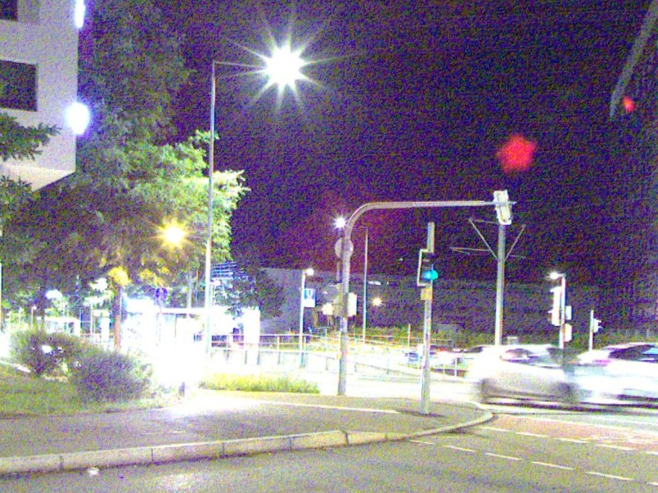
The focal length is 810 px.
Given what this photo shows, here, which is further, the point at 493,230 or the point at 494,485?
the point at 493,230

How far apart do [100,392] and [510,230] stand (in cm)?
3097

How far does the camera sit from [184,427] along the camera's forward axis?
31.0 ft

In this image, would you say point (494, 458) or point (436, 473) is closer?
point (436, 473)

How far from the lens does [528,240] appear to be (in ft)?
122

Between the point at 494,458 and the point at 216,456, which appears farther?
the point at 494,458

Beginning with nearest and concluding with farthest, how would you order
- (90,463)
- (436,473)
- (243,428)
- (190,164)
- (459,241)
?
(90,463), (436,473), (243,428), (190,164), (459,241)

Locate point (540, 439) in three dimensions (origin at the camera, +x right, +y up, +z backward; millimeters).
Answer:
(2849, -2583, -11745)

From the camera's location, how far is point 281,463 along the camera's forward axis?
828cm

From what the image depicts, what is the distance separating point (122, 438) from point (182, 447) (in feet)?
2.23

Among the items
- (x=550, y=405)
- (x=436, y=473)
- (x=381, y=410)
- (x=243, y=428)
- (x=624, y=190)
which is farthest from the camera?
(x=624, y=190)

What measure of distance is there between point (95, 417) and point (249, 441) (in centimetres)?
196

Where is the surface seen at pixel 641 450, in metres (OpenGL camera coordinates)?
(3.89, -2.52, -11.08)

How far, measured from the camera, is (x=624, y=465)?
964cm

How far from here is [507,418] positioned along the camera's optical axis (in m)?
14.5

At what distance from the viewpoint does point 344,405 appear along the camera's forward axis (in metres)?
14.0

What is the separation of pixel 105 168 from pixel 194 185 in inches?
166

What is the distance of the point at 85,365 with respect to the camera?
459 inches

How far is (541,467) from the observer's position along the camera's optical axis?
923cm

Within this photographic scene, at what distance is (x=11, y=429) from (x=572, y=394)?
582 inches

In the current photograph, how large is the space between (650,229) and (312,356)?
111 ft

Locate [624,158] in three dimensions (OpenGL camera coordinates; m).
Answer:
(27.55, 7.83, -86.19)

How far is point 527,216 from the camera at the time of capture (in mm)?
41630
